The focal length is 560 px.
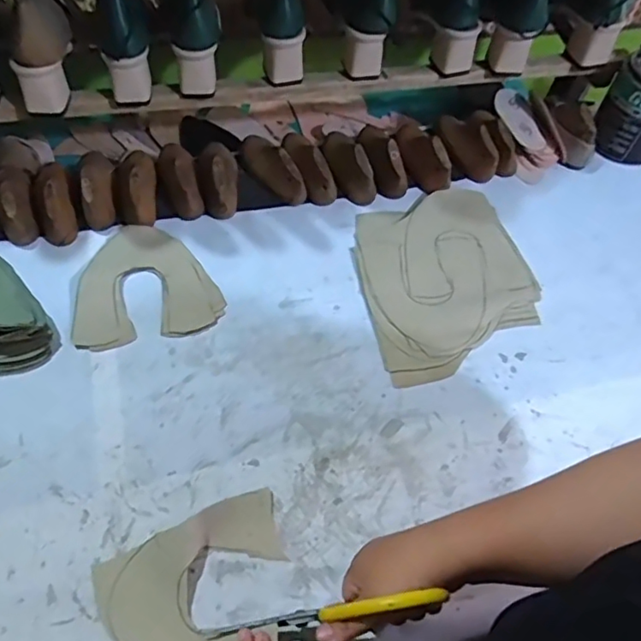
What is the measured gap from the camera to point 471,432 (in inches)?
24.62

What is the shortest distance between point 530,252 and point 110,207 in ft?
1.827

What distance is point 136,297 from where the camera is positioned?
68.5 cm

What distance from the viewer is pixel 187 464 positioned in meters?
0.580

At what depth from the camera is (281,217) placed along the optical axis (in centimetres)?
77.8

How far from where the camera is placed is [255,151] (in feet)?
2.638

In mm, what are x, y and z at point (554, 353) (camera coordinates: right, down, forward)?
(279, 39, 689)

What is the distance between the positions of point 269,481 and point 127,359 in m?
0.220

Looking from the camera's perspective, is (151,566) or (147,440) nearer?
(151,566)

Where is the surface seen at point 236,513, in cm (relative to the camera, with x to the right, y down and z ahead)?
(-8.3, 19.1, 54.8)

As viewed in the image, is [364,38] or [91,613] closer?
[91,613]

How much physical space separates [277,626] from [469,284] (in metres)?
0.459

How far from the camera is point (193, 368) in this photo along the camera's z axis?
64.5 cm

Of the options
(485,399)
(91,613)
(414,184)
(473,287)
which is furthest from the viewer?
(414,184)

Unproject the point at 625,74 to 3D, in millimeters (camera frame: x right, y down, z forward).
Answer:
(429, -347, 826)

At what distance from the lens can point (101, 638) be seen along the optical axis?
486 mm

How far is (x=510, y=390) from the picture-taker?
25.84 inches

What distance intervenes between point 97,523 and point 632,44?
139.8 cm

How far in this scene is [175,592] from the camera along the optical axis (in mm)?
510

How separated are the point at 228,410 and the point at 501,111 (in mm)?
634

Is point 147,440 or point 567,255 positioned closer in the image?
point 147,440

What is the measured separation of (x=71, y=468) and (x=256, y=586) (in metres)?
0.224

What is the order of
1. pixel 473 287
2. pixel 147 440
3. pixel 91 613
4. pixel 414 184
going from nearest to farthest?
pixel 91 613, pixel 147 440, pixel 473 287, pixel 414 184
